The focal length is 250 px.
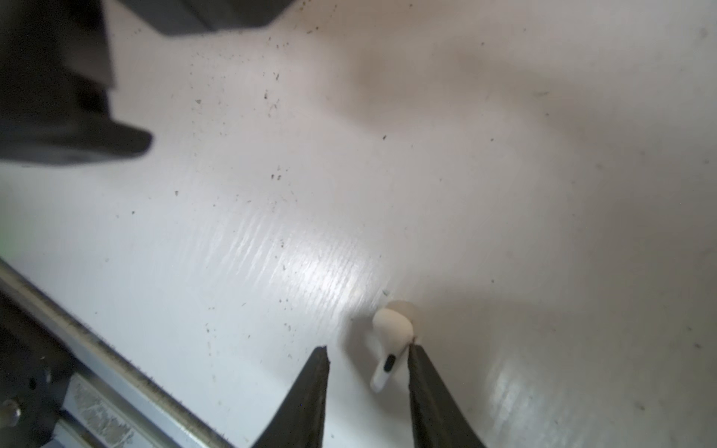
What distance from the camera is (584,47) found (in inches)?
3.45

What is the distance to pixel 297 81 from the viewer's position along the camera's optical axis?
0.111 m

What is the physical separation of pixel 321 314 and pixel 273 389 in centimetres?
4.2

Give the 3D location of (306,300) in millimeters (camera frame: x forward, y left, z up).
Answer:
(112, 26, -34)

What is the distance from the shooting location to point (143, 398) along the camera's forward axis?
131 millimetres

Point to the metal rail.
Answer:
[116,364]

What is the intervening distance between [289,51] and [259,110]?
0.028 meters

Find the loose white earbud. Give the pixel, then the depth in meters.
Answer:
[392, 333], 0.102 meters

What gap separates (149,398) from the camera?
131 millimetres

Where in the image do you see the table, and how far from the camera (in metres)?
[503, 155], 0.094 metres

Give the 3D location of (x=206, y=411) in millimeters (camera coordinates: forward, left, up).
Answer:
(125, 79, -90)

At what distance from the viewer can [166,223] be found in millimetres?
127

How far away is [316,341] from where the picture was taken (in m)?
0.112

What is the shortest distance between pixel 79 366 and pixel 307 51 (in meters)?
0.202

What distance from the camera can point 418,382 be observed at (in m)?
0.080

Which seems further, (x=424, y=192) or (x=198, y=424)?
(x=198, y=424)

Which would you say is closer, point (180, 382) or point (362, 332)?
point (362, 332)

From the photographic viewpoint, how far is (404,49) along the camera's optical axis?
10.1 cm

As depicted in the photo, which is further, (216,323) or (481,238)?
(216,323)

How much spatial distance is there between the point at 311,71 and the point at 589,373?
0.154 m
